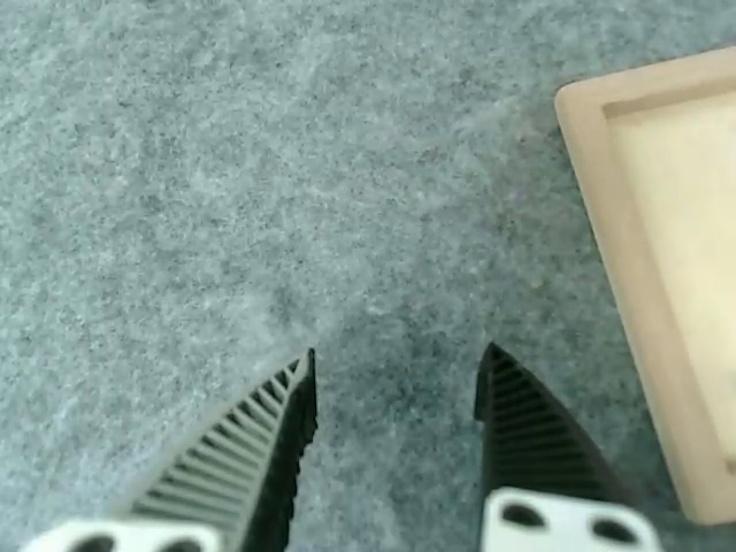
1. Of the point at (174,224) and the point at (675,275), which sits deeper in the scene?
the point at (174,224)
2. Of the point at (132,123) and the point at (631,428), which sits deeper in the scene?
the point at (132,123)
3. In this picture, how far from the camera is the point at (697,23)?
163mm
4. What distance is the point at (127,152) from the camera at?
176mm
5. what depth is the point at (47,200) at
175mm
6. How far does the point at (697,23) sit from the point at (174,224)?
178mm
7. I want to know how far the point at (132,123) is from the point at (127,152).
11mm
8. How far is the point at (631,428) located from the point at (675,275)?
43mm
